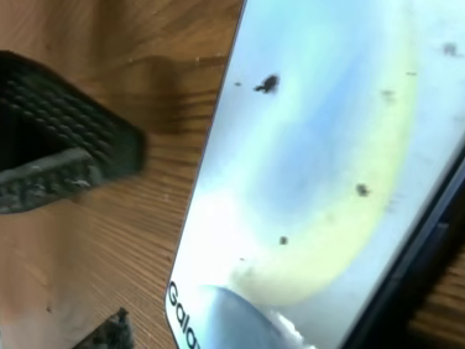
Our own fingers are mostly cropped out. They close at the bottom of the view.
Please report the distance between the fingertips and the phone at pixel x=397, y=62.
6.8 cm
